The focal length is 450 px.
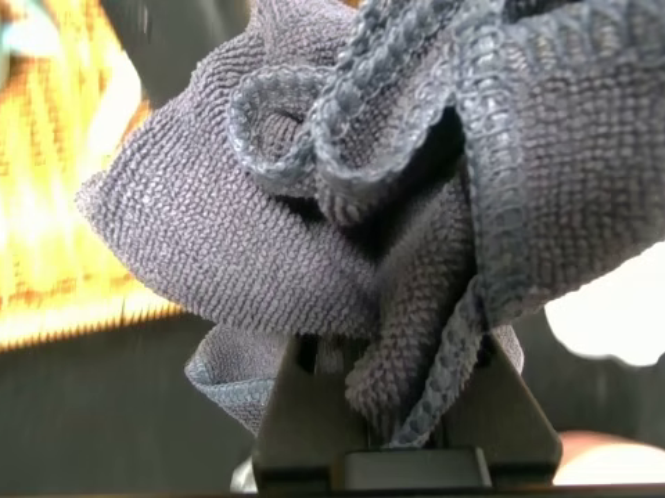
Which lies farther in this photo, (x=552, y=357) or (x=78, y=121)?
(x=552, y=357)

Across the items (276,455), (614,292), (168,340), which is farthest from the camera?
(614,292)

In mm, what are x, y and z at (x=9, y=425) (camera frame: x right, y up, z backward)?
(-170, -93, -235)

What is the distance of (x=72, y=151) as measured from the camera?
0.749ft

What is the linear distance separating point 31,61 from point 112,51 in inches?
1.53

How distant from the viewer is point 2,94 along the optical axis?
22.1cm

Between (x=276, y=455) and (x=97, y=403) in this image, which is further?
(x=97, y=403)

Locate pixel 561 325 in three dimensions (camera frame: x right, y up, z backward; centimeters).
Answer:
(15.2, -5.1, -29.4)

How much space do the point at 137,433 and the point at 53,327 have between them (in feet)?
0.33

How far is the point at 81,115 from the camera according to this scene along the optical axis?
229 millimetres

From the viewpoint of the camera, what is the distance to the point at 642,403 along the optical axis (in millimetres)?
320

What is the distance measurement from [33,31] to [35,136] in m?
0.05

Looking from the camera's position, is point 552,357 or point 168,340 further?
point 552,357

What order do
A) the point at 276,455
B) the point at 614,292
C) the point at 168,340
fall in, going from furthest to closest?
the point at 614,292, the point at 168,340, the point at 276,455

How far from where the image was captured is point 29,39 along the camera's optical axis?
199 millimetres

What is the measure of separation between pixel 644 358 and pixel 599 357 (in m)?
0.03

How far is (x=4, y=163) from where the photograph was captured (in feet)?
0.73

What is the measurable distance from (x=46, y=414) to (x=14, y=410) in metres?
0.01

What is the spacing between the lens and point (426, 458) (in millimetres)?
62

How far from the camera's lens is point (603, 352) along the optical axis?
294mm

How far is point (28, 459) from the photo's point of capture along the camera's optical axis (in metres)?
0.24

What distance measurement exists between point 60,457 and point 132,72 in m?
0.21

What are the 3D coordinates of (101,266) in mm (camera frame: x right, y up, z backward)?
(-122, -9, -237)
